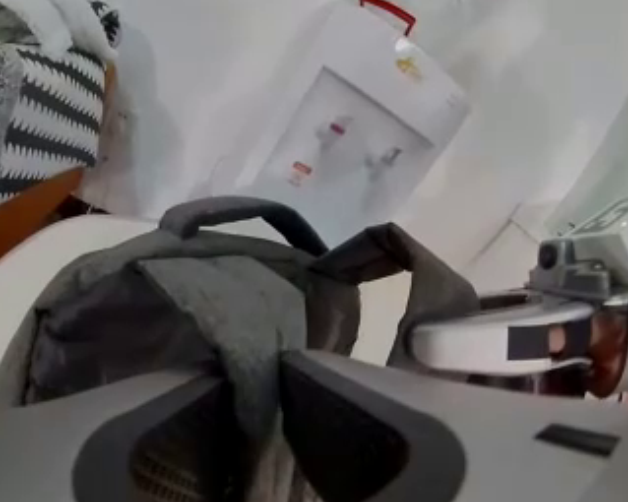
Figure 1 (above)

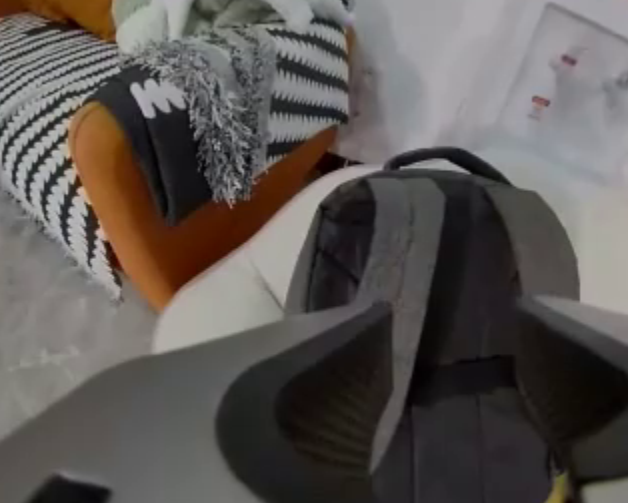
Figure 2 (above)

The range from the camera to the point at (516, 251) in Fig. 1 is 41.5 inches.
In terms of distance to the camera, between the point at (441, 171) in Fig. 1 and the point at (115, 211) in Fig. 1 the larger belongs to the point at (441, 171) in Fig. 1.
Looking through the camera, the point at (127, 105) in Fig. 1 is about 22.6 inches away.
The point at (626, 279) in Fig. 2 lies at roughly 12.2 inches from the camera.
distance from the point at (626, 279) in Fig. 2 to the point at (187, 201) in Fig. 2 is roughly 24.3 inches
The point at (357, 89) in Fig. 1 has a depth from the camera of 16.0 inches.
